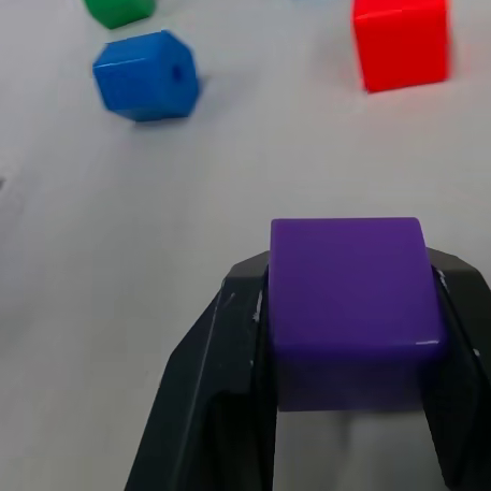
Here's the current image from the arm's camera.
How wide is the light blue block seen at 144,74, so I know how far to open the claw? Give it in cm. I'd put it at 3.8 centimeters.
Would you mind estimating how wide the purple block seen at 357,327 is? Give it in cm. roughly 2.8 centimeters
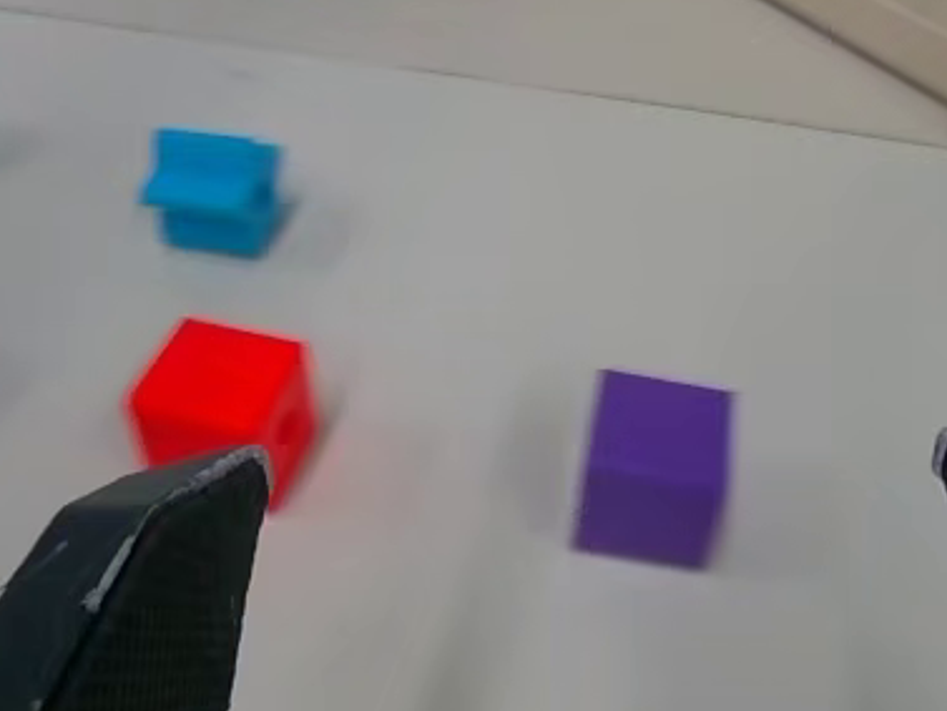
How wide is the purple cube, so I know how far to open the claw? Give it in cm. I'd put it at 2.6 centimeters.
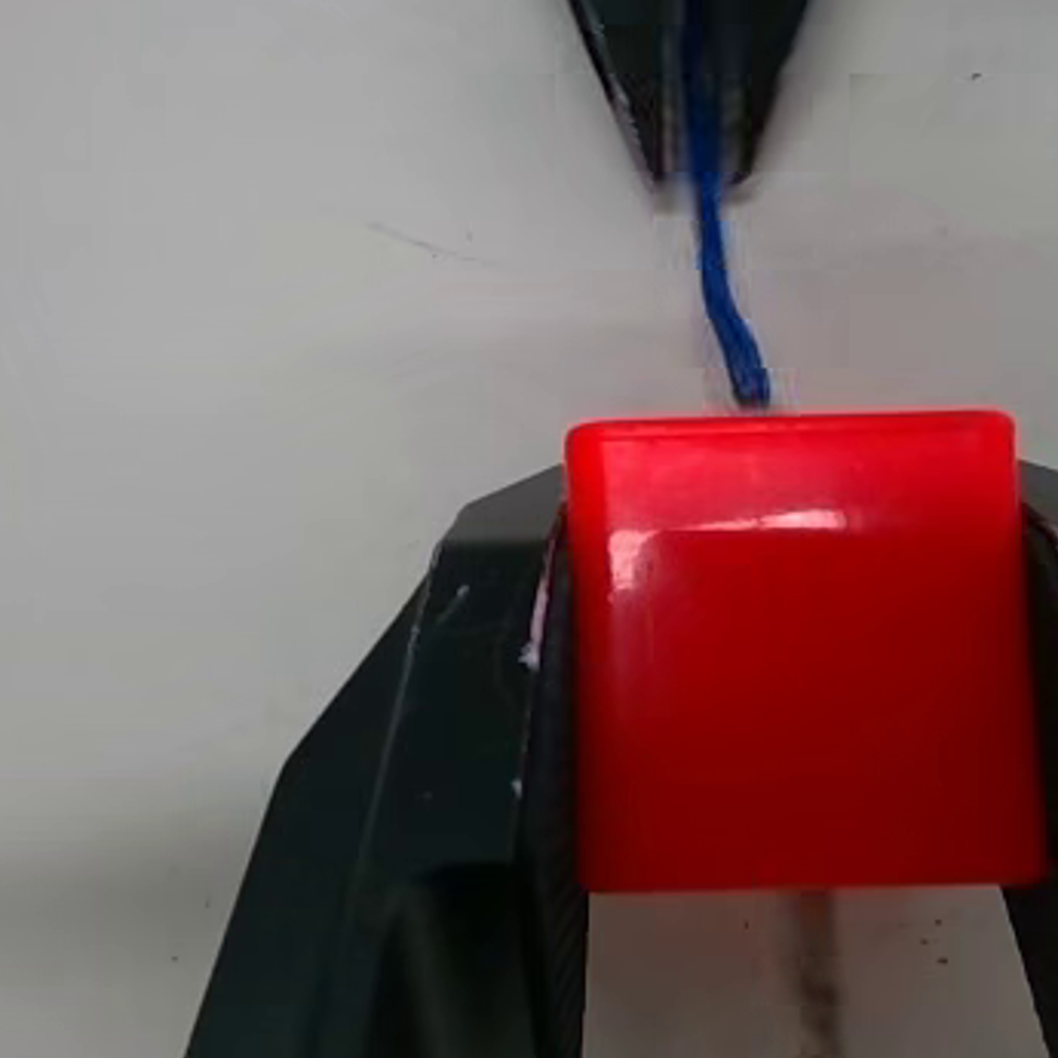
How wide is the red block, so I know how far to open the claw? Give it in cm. I'd put it at 2.9 centimeters.
